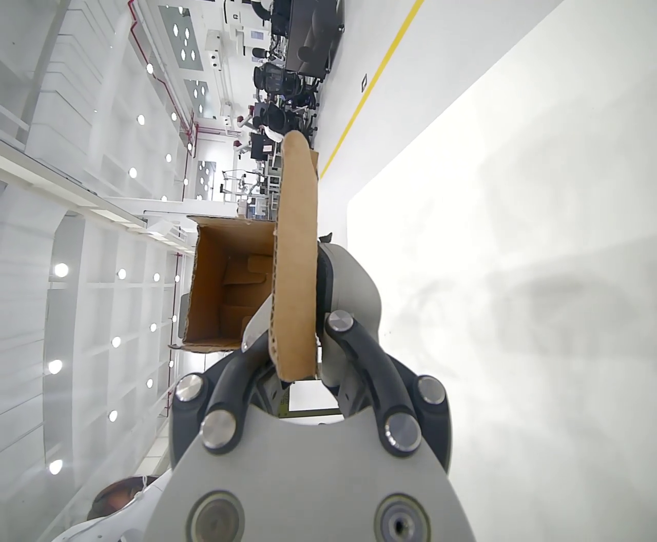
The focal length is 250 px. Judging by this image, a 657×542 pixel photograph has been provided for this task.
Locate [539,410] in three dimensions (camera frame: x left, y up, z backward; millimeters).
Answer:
(-208, -142, -208)

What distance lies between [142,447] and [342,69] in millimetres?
7180

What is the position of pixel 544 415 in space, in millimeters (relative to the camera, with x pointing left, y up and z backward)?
(-209, -144, -204)

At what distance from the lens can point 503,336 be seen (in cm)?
25.0

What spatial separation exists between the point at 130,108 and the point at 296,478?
609.0 cm

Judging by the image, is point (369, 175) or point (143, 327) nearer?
point (369, 175)

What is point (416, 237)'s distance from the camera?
404 millimetres

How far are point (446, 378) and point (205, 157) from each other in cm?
671.5

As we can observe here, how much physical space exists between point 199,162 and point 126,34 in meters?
2.579

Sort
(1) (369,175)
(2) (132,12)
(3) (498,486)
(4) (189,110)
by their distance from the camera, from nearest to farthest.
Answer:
(3) (498,486) < (1) (369,175) < (2) (132,12) < (4) (189,110)

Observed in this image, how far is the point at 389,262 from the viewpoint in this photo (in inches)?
19.09

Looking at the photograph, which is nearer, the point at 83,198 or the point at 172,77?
the point at 83,198

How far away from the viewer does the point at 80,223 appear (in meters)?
3.791

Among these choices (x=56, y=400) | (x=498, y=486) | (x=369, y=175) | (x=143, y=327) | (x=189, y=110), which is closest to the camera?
(x=498, y=486)

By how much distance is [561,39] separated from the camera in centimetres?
18.6

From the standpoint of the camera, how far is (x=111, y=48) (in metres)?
3.523

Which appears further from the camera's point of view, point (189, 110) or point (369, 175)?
point (189, 110)

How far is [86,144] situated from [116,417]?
15.465ft

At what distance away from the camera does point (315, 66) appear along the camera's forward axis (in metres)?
2.805

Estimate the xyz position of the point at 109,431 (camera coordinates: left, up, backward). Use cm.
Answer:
(370.3, -304.8, -402.4)

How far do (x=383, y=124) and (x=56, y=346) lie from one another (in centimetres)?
518.1

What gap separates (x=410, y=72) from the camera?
1392 millimetres

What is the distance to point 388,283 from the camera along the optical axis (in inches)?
19.24
